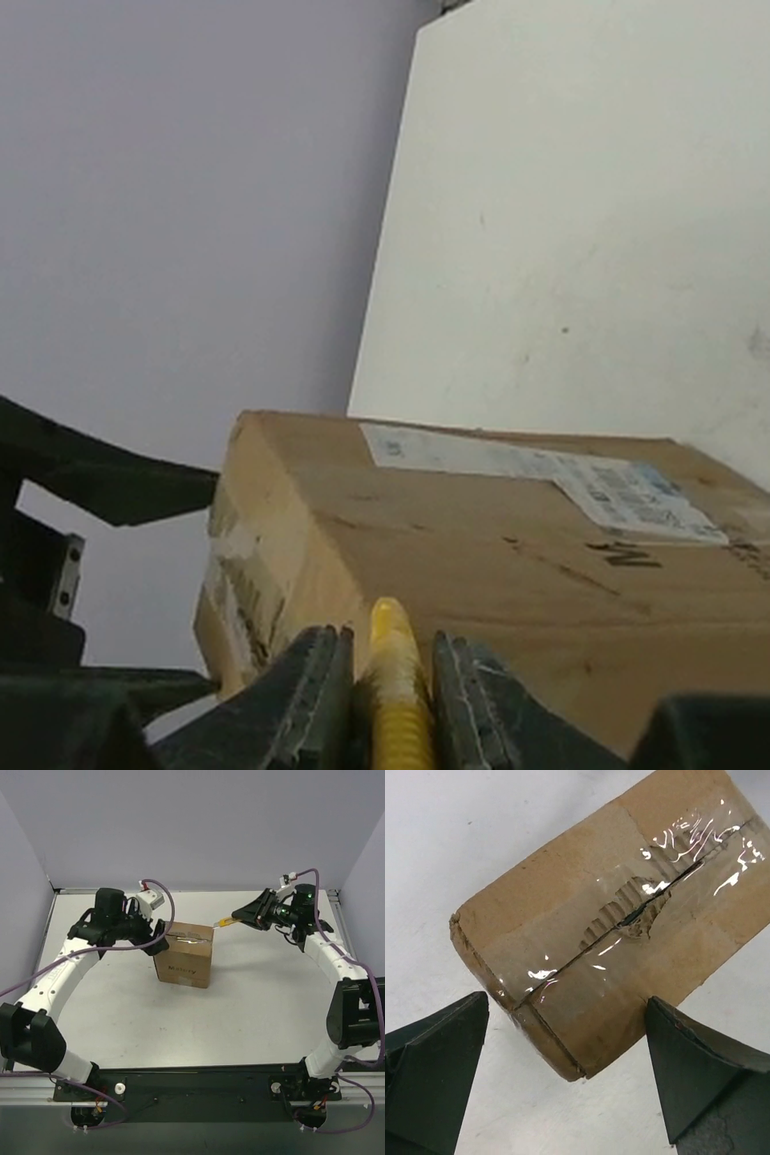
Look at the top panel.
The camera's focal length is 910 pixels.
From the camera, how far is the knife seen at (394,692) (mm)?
The camera is 115 mm from the knife seen at (394,692).
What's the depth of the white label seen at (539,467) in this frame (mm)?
That's 349 mm.
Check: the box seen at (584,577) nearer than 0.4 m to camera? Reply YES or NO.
YES.
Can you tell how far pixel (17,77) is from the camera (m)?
Roughly 0.722 m from the viewpoint.
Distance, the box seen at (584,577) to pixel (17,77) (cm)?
65.8 cm or so.
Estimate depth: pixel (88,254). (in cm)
76.3 cm.
